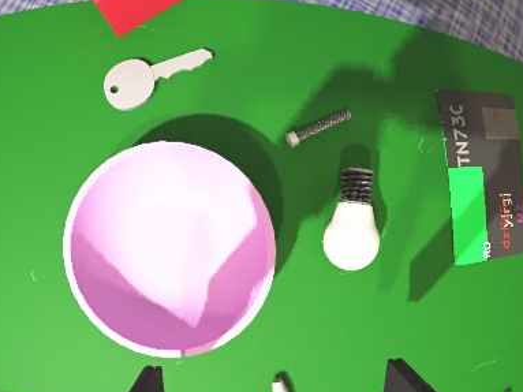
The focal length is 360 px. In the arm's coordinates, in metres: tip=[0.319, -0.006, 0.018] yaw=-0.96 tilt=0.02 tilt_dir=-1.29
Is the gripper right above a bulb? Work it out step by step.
Bulb: at (352, 223)
Where the gripper would land: (266, 343)
Offset right in the image ≈ 0.031 m
Offset up in the image ≈ 0.054 m
Image right, in the arm's axes = (cos(yaw), sin(yaw)) = (cos(-0.96), sin(-0.96)) = (0.574, -0.819)
Image up, in the arm's axes = (-sin(yaw), cos(yaw)) = (0.819, 0.574)
Move = offset right × image right + offset up × image up = 0.031 × (0.574, -0.819) + 0.054 × (0.819, 0.574) = (0.062, 0.006) m
Goal = tip + move = (0.319, -0.006) + (0.062, 0.006) = (0.381, 0.000) m
Length of the move = √(0.062² + 0.006²) = 0.062 m
Lined up (within 0.02 m)? 0.062 ≥ 0.02, so no
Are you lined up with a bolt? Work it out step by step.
Bolt: at (316, 129)
Where the gripper would land: (266, 343)
Offset right in the image ≈ 0.021 m
Offset up in the image ≈ 0.093 m
Image right, in the arm's axes = (cos(yaw), sin(yaw)) = (cos(-0.96), sin(-0.96)) = (0.574, -0.819)
Image up, in the arm's axes = (-sin(yaw), cos(yaw)) = (0.819, 0.574)
Move = offset right × image right + offset up × image up = 0.021 × (0.574, -0.819) + 0.093 × (0.819, 0.574) = (0.088, 0.036) m
Goal = tip + move = (0.319, -0.006) + (0.088, 0.036) = (0.407, 0.030) m
Length of the move = √(0.088² + 0.036²) = 0.095 m
Lined up (within 0.02 m)? 0.095 ≥ 0.02, so no
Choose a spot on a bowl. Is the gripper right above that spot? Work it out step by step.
Bowl: at (170, 249)
Where the gripper would land: (266, 343)
Offset right in the image ≈ -0.041 m
Offset up in the image ≈ 0.043 m
Image right, in the arm's axes = (cos(yaw), sin(yaw)) = (cos(-0.96), sin(-0.96)) = (0.574, -0.819)
Image up, in the arm's axes = (-sin(yaw), cos(yaw)) = (0.819, 0.574)
Move = offset right × image right + offset up × image up = -0.041 × (0.574, -0.819) + 0.043 × (0.819, 0.574) = (0.012, 0.058) m
Goal = tip + move = (0.319, -0.006) + (0.012, 0.058) = (0.331, 0.052) m
Length of the move = √(0.012² + 0.058²) = 0.059 m
Lined up (within 0.02 m)? 0.059 ≥ 0.02, so no
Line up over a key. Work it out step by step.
Key: at (145, 78)
Where the gripper would land: (266, 343)
Offset right in the image ≈ -0.051 m
Offset up in the image ≈ 0.117 m
Image right, in the arm's axes = (cos(yaw), sin(yaw)) = (cos(-0.96), sin(-0.96)) = (0.574, -0.819)
Image up, in the arm's axes = (-sin(yaw), cos(yaw)) = (0.819, 0.574)
Move = offset right × image right + offset up × image up = -0.051 × (0.574, -0.819) + 0.117 × (0.819, 0.574) = (0.067, 0.109) m
Goal = tip + move = (0.319, -0.006) + (0.067, 0.109) = (0.386, 0.103) m
Length of the move = √(0.067² + 0.109²) = 0.128 m
Lined up before the move (within 0.02 m)? 0.128 ≥ 0.02, so no
